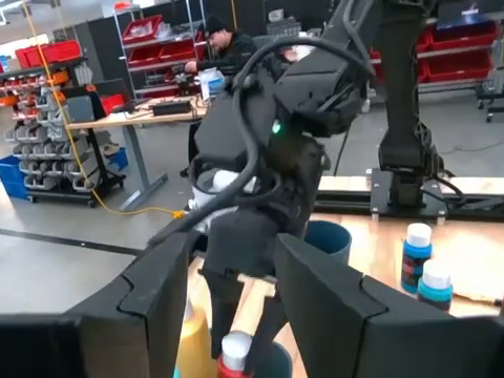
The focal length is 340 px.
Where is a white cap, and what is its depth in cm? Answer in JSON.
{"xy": [235, 344], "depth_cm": 28.9}
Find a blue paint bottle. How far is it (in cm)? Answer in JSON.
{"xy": [417, 248], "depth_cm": 44.8}
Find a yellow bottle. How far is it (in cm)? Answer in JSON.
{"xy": [191, 345], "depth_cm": 31.7}
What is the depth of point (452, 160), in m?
2.572
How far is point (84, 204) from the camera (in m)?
3.103
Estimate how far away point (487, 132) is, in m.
2.893
